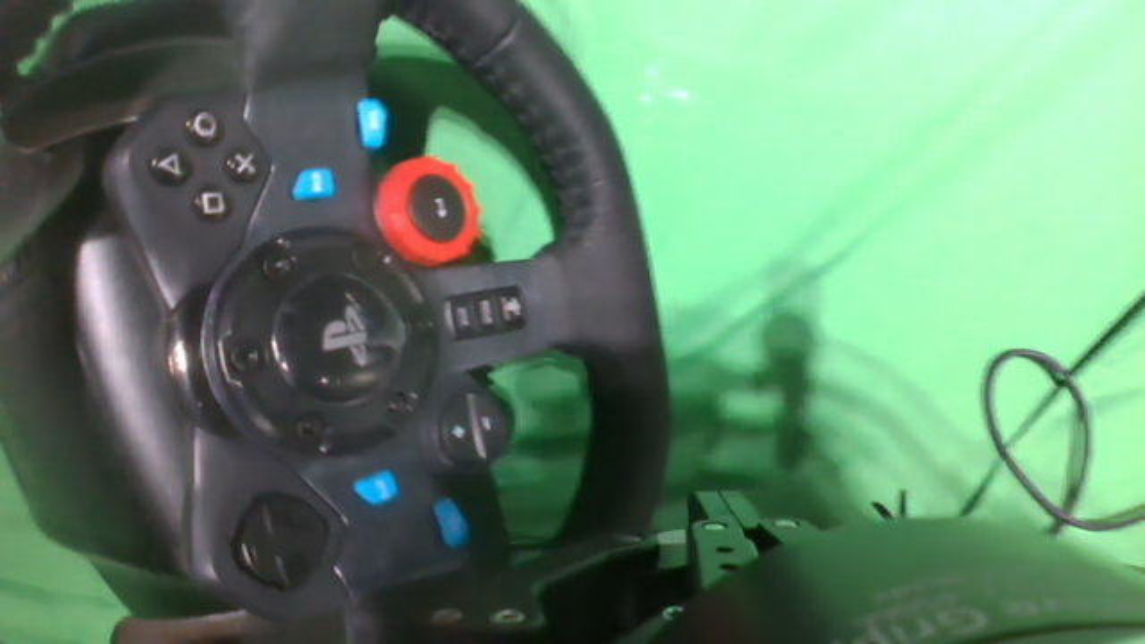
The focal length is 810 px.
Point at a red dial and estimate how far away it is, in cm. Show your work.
Location: (426, 211)
Edge pixels: (409, 159), (443, 263)
Span in the image = √((443 - 409)² + (263 - 159)²) = 109 px
Real span ≈ 3.5 cm
Depth = focal length · real span / span in the image = 810 · 3.5 / 109 = 26.0 cm
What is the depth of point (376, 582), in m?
0.245
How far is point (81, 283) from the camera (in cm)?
25.2
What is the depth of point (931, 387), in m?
0.403
